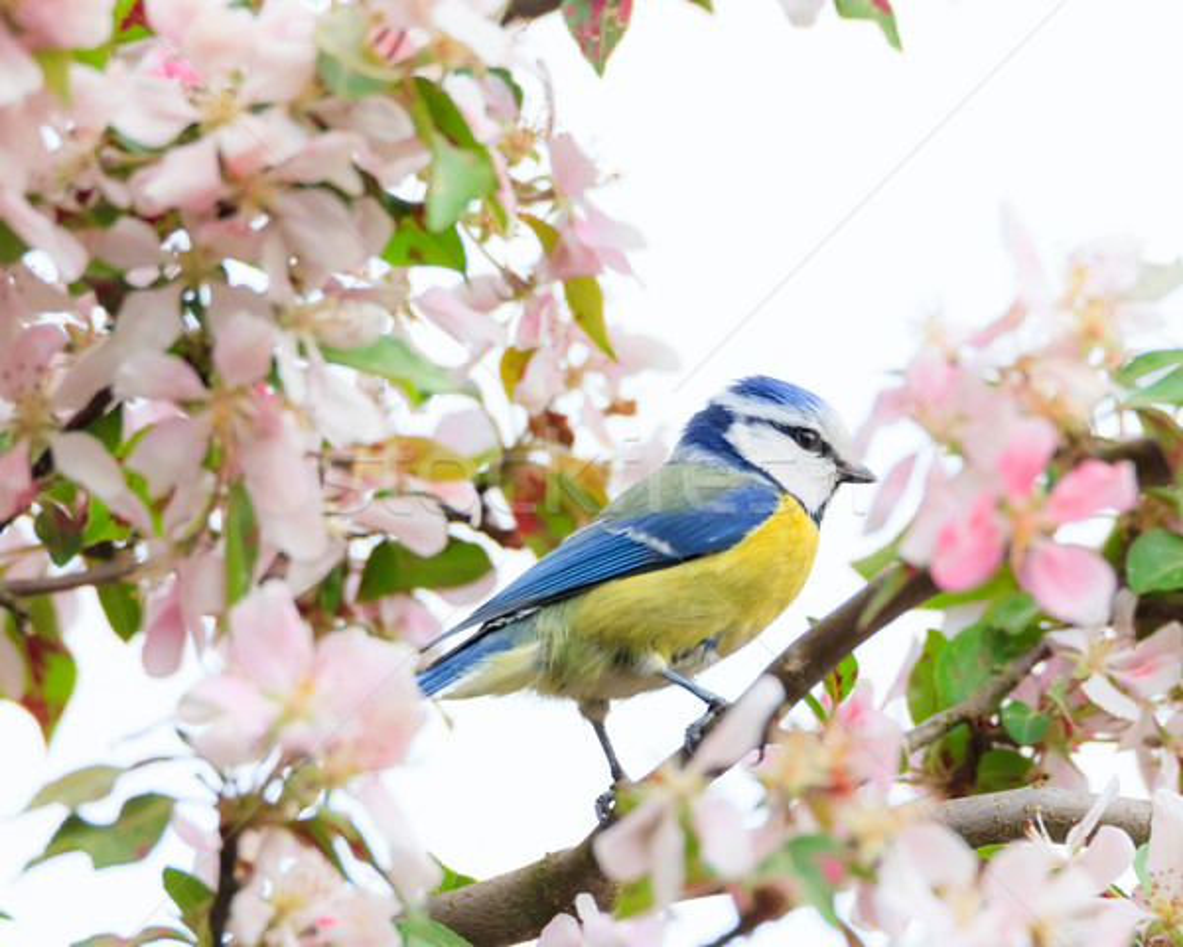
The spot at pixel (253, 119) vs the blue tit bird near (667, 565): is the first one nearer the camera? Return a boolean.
True

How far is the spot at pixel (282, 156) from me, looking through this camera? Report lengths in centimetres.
Approximately 29.0 centimetres.

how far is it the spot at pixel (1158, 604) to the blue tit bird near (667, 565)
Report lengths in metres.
I get 0.103 metres.

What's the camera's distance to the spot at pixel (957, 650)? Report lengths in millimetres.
The camera is 404 millimetres from the spot at pixel (957, 650).

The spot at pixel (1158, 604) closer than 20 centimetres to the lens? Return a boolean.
False

